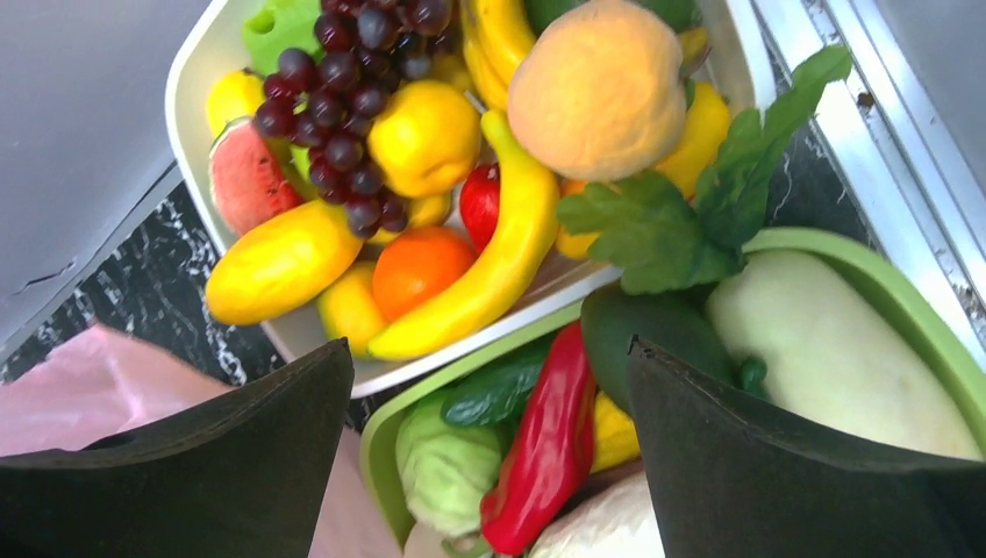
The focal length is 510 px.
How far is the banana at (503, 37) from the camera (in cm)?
26.9
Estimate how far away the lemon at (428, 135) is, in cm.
29.7
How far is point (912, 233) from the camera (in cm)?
29.2
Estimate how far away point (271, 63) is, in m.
0.327
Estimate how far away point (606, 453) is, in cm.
28.7
